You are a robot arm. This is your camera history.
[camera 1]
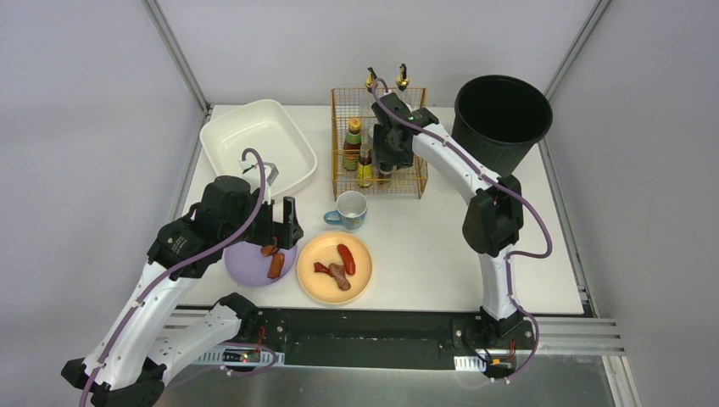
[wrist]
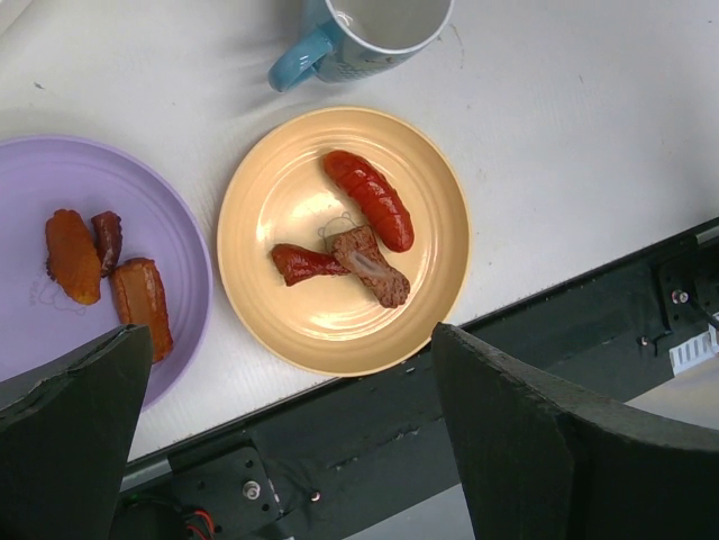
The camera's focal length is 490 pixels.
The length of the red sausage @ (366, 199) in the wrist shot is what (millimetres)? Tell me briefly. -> Around 91 mm, longest side.
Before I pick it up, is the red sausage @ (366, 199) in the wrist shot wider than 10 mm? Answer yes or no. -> yes
